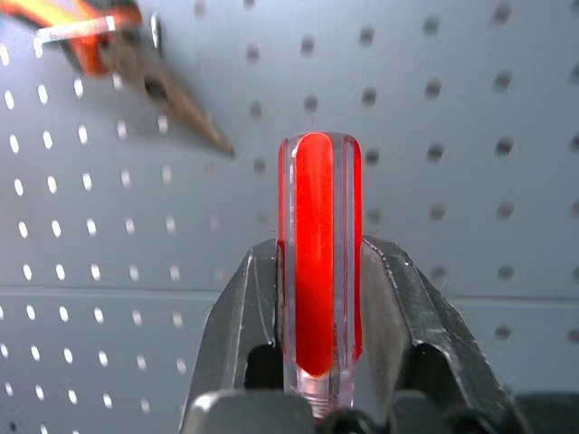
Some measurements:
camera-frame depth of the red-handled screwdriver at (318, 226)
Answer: approx. 91 mm
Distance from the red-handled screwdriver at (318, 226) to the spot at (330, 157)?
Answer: approx. 18 mm
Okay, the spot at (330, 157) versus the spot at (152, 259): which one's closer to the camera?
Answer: the spot at (330, 157)
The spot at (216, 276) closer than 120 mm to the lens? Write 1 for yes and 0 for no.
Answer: 0
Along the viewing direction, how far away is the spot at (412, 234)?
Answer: approx. 150 mm
